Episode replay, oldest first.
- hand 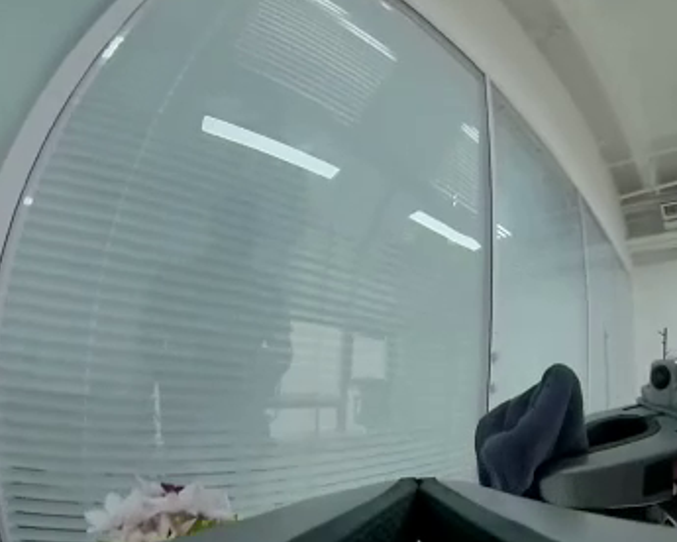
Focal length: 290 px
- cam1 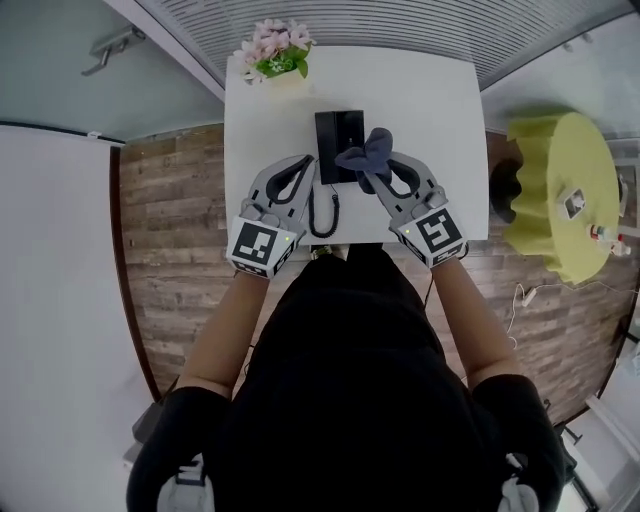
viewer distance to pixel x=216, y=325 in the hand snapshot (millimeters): 480
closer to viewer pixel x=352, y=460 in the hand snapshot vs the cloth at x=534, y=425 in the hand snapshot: cloth at x=534, y=425 in the hand snapshot
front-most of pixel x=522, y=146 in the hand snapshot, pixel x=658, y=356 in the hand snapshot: pixel x=522, y=146 in the hand snapshot
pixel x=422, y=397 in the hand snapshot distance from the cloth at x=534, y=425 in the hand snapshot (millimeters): 583
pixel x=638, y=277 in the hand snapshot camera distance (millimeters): 2321
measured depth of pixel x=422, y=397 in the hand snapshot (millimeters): 636
